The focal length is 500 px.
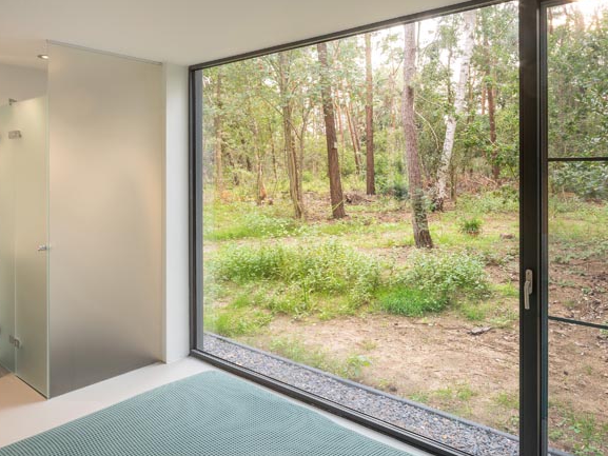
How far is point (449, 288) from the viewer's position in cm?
365

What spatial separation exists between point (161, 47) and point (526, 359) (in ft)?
9.82

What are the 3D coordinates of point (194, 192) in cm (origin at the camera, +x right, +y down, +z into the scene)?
(-92, -30, 418)

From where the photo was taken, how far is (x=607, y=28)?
2.27m

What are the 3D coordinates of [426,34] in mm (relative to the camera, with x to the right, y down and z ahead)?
(877, -1392, 3701)

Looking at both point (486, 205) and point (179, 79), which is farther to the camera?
point (179, 79)

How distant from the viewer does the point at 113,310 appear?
376 centimetres

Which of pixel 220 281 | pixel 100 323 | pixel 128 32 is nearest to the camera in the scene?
pixel 128 32

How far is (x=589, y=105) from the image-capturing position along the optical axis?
231 cm

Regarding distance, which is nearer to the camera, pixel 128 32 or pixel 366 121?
pixel 128 32

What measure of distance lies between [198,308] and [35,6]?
2.49 m

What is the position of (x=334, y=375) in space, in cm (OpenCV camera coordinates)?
(24, 117, 394)

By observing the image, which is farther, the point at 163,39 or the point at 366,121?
the point at 366,121

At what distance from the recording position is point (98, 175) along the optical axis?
3.63 m

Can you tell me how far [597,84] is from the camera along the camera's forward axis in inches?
90.1

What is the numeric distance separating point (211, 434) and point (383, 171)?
8.37 ft

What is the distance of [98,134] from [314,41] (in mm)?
1665

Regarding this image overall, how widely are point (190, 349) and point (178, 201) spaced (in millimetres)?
1265

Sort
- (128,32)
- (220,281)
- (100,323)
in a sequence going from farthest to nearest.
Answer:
(220,281)
(100,323)
(128,32)

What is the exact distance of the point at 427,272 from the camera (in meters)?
3.75

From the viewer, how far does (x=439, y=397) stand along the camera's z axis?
3.51 m

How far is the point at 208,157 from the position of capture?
4290 millimetres

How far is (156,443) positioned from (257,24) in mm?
2328
